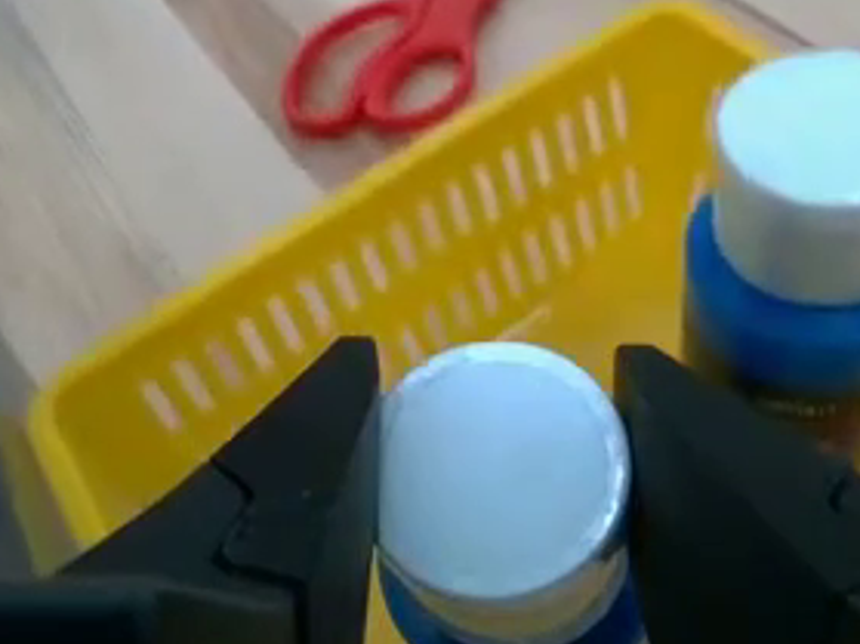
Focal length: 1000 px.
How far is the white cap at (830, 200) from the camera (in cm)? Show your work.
Real size ≈ 3.3 cm
Endpoints: (830, 50), (830, 303)
Size in the image = 303 − 50 = 253 px
Distance from the camera = focal length × real size / size in the image = 1000 × 3.3 / 253 = 13.0 cm
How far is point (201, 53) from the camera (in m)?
0.323
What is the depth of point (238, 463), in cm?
7.6
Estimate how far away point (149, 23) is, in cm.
33.9
